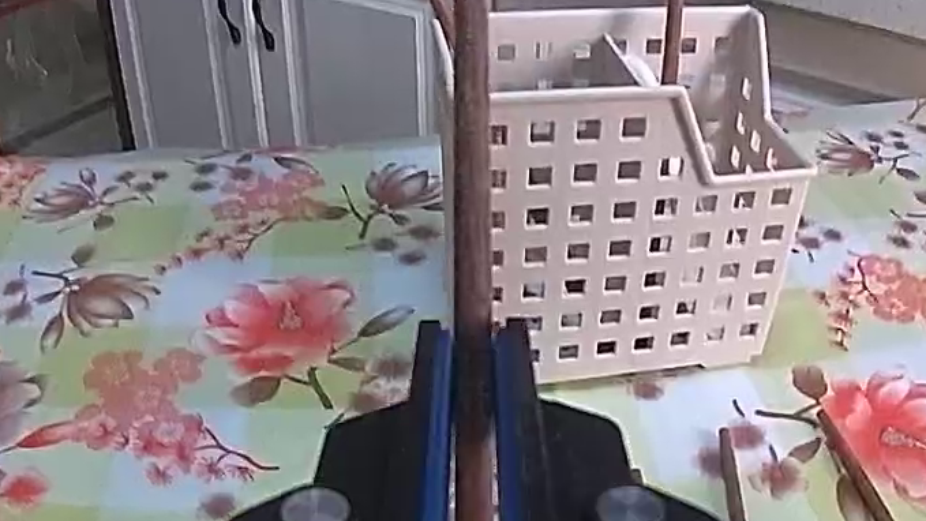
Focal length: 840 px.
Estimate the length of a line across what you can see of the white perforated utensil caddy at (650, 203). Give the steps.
True size ≈ 16.1 cm
Opposite edges: (646, 10), (655, 370)
Size in pixels = √((655 − 646)² + (370 − 10)²) = 360 px
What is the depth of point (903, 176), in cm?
53.0
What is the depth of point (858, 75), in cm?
67.8
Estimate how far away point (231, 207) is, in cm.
49.4
